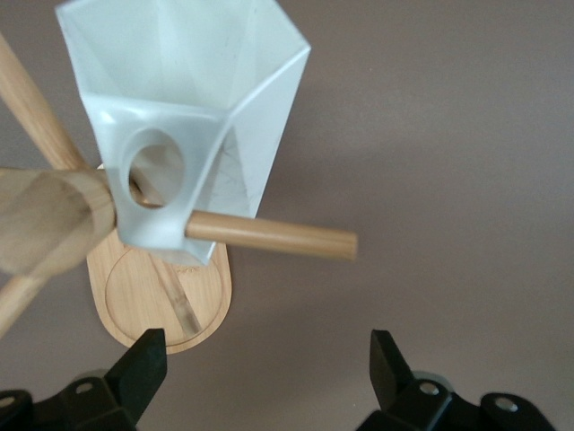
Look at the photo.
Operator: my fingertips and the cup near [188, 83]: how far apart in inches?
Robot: Estimated at 5.3 in.
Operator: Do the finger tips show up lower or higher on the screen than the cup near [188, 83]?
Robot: In the picture, the finger tips appear lower than the cup near [188, 83].
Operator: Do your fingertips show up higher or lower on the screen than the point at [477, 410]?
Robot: The fingertips are higher in the picture.
